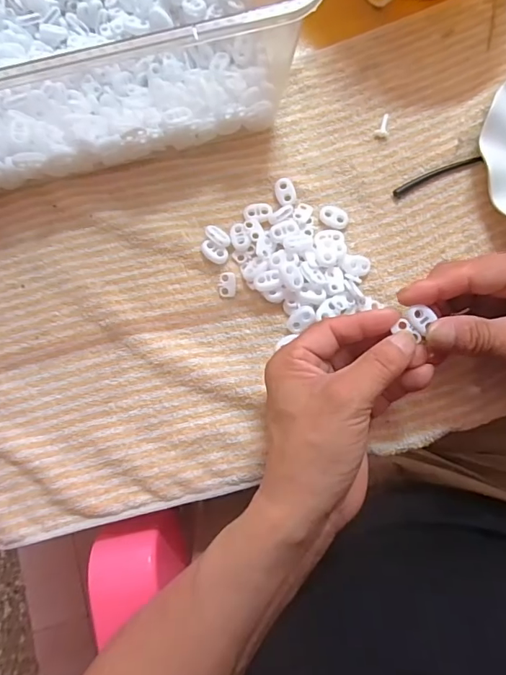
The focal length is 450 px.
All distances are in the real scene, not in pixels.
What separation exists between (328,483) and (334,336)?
0.088 metres

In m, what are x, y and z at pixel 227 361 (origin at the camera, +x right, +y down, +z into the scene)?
(-0.019, 0.016, 0.336)

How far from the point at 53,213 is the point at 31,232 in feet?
0.076

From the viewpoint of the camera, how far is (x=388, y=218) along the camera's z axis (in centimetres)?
34.6

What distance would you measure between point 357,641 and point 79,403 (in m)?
0.233

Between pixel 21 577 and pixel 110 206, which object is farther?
pixel 21 577

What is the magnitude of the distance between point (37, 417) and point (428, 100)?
15.55 inches

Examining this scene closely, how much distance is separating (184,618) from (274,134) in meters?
0.336

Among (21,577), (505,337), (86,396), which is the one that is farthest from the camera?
(21,577)

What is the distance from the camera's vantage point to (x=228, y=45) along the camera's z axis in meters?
0.338

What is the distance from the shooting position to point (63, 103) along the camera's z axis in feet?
1.118

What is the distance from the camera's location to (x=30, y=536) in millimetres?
325

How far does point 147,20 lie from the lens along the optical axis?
34.2 centimetres

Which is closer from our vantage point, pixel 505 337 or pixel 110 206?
pixel 505 337

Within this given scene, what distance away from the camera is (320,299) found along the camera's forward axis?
1.079 ft

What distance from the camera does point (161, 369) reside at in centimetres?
33.5

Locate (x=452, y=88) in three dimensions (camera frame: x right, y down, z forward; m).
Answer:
(0.164, -0.206, 0.359)

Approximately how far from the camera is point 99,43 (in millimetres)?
353

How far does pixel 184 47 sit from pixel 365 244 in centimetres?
21.6

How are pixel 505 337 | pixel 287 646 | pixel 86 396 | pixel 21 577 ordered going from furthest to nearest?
pixel 21 577 > pixel 86 396 > pixel 287 646 > pixel 505 337

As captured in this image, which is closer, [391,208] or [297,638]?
[297,638]

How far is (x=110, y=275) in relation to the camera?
34.8 cm

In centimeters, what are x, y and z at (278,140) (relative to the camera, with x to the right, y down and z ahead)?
(2.1, -16.1, 35.7)
